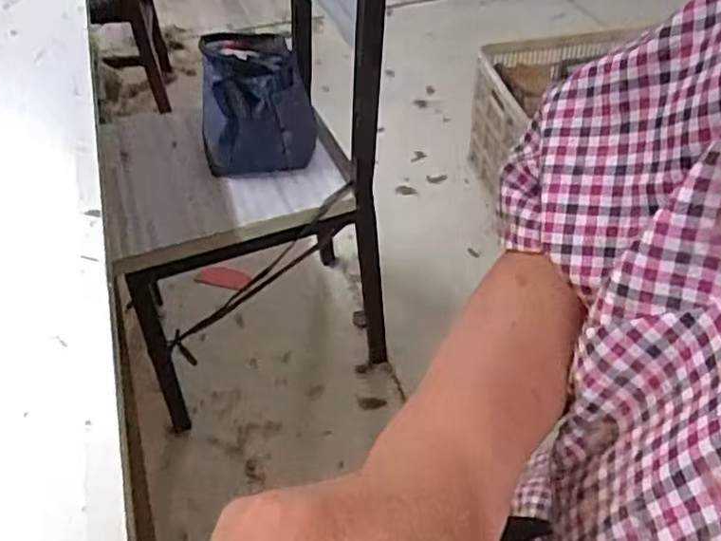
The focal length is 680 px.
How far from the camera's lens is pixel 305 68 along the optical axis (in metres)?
1.302

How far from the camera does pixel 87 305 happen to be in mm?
455

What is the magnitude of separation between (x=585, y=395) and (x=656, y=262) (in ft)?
0.209

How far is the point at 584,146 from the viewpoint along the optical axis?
0.315 metres

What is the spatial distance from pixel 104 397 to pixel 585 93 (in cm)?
31.2

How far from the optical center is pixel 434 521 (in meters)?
0.206

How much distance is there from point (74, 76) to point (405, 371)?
96.8 cm

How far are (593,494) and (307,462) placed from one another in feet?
3.193

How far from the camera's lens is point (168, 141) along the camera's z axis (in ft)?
3.647

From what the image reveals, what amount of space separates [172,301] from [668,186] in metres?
1.190

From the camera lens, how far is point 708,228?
0.238 m

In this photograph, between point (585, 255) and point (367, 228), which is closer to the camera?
point (585, 255)

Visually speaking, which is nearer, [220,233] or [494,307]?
[494,307]

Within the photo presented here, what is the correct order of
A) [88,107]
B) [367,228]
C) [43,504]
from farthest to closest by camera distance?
1. [367,228]
2. [88,107]
3. [43,504]

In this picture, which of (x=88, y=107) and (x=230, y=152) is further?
(x=230, y=152)

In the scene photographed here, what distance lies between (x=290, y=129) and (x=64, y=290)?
0.608 meters

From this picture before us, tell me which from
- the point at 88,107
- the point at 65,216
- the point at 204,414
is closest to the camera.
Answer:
the point at 65,216

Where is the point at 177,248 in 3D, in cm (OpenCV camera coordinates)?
(-25.8, -3.2, 96.2)

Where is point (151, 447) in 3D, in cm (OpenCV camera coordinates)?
(-35.6, 30.1, 115.6)

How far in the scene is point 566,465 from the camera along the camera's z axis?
30.3cm

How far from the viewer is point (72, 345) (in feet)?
1.418

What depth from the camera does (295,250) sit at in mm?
1085

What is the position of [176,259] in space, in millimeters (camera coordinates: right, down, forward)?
(-261, -15, 968)
